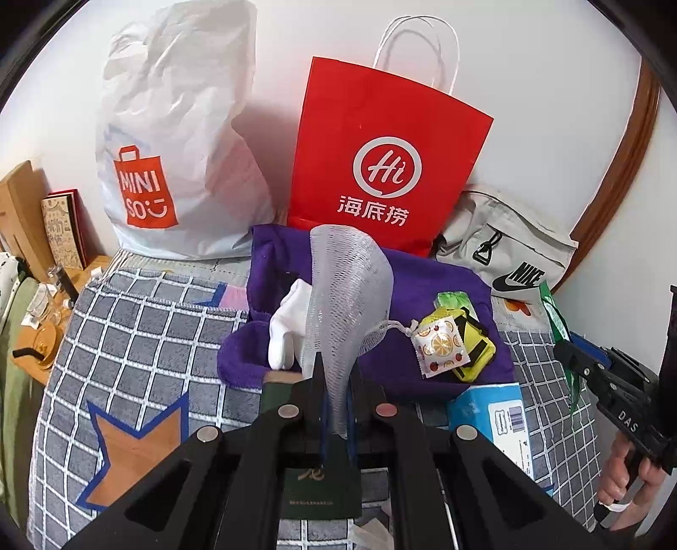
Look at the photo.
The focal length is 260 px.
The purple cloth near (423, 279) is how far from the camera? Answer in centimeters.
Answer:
39.0 cm
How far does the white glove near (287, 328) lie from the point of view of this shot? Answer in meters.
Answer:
0.233 m
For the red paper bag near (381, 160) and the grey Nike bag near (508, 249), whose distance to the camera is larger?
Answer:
the grey Nike bag
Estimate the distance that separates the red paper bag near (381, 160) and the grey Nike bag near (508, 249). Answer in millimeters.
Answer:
264 mm
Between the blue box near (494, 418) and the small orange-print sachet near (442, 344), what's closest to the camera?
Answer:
the blue box
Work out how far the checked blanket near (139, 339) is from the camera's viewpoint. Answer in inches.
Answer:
9.3 in
